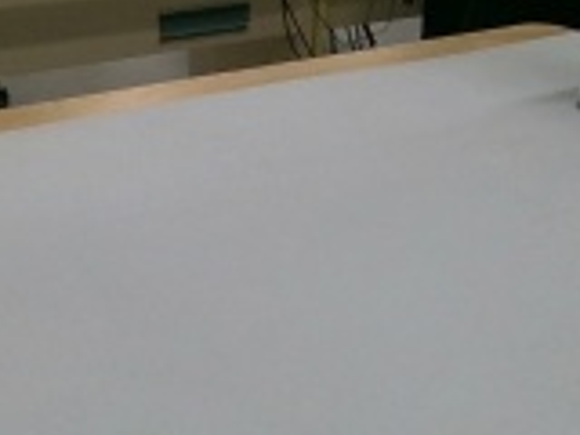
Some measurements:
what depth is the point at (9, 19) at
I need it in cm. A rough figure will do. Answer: ~143 centimetres
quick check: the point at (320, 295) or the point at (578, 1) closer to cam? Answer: the point at (320, 295)
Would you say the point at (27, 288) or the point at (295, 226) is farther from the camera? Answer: the point at (295, 226)
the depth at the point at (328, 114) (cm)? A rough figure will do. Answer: ~48 centimetres
